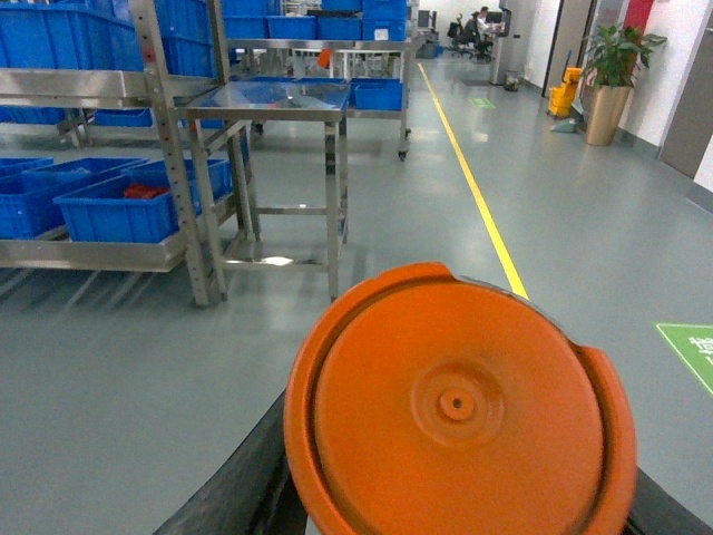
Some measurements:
In terms of distance to the camera, between the spot at <325, 359> and the spot at <123, 245> the larger belongs to the spot at <123, 245>.
The spot at <576, 389> is at a depth of 0.07 m.
In this photo, of the spot at <144, 78> and the spot at <47, 183>, the one closer to the camera is the spot at <144, 78>.
In this image, the depth of the spot at <134, 254> is roughly 1.55 m.
The distance between the lens and the spot at <75, 55> is 1.24 m.
In the real scene, the spot at <134, 254> and the spot at <144, 78> are separated by 0.58 m, point to point.
The vector from the spot at <123, 245> to the spot at <576, 389> has a length of 1.72 m.
The Euclidean distance from the spot at <75, 55> to the spot at <325, 359> measures 1.56 m.
